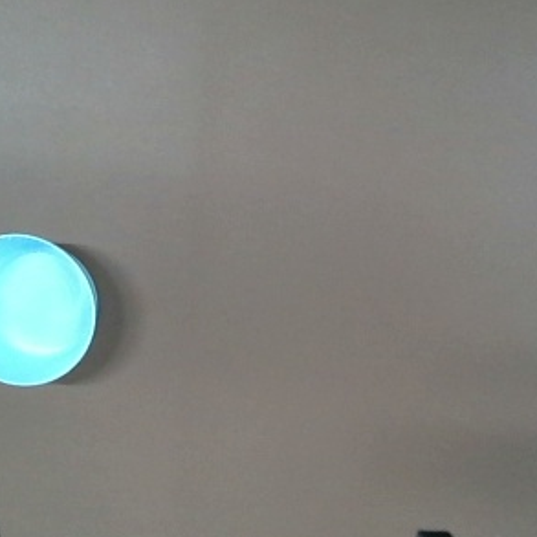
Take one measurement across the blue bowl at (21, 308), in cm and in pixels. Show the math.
True span ≈ 11.8 cm
Edge pixels: (21, 235), (21, 385)
Span in pixels = 385 - 235 = 150 px
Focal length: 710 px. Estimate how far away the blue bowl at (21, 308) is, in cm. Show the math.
Depth = focal length * true span / span in pixels = 710 * 11.8 / 150 = 55.9 cm
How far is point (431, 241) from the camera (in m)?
0.56
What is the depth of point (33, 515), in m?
0.61
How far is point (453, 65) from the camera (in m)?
0.54
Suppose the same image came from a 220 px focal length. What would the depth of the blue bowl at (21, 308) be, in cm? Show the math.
Depth = focal length * true span / span in pixels = 220 * 11.8 / 150 = 17.3 cm
